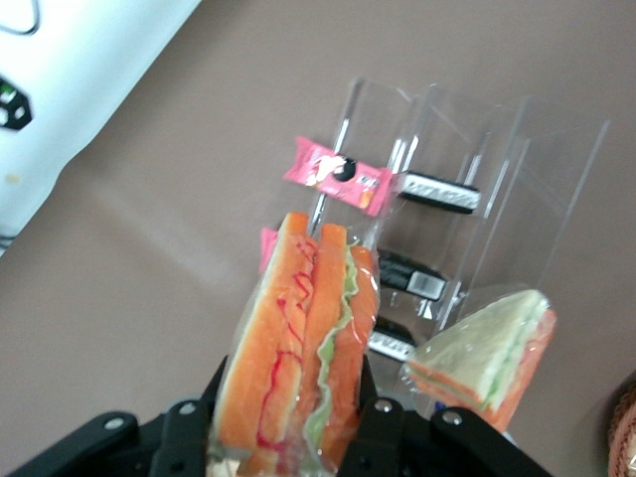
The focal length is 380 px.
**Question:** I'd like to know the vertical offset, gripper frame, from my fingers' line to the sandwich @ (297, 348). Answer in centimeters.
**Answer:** 1.9 centimeters up.

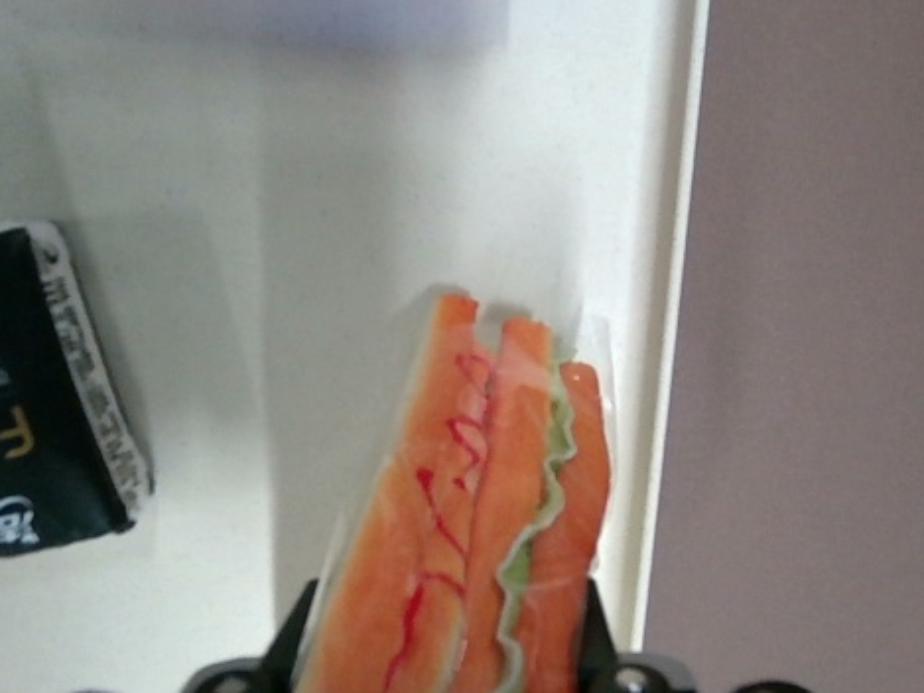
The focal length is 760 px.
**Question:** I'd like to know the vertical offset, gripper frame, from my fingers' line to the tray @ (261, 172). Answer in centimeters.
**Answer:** 9.2 centimeters up.

